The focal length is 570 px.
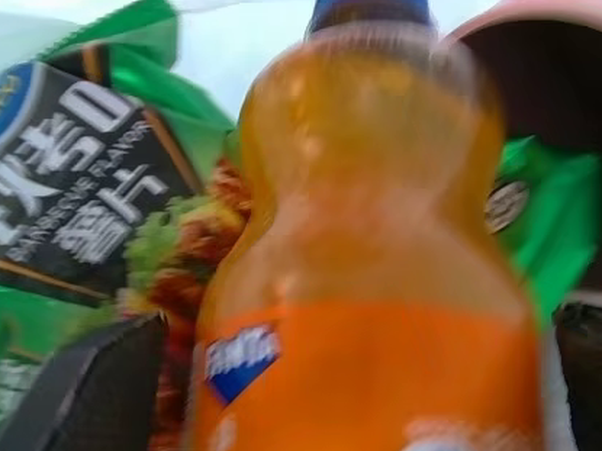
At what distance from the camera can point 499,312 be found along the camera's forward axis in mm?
82

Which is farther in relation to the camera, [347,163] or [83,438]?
[347,163]

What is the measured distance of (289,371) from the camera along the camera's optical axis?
0.078 metres

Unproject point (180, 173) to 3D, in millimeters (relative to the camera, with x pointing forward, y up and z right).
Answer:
(141, 13, -29)

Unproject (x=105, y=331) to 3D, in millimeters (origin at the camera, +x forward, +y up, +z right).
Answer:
(82, -15, -28)

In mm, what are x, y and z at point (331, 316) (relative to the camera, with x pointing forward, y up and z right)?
(78, -13, 4)

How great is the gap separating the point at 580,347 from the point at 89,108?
12.0 centimetres

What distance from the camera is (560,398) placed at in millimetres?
97

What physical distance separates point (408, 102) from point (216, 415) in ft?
0.196

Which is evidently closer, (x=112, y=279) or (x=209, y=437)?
(x=209, y=437)

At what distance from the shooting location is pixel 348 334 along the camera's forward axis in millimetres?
77

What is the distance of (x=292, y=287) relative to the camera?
8.0 cm

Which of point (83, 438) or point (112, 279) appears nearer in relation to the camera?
point (83, 438)

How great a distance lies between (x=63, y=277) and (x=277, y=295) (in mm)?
70

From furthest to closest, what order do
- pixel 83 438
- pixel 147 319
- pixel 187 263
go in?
pixel 187 263 > pixel 147 319 > pixel 83 438

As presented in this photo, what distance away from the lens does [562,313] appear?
0.093 meters

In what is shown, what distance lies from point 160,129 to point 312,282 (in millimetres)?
82

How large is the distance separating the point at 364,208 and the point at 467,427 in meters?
0.034

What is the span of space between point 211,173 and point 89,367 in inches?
3.03

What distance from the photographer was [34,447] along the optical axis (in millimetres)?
59

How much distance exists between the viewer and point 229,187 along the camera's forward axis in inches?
5.30

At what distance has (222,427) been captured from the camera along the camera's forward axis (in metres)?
0.078

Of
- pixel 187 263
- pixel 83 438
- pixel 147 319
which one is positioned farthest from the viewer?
pixel 187 263
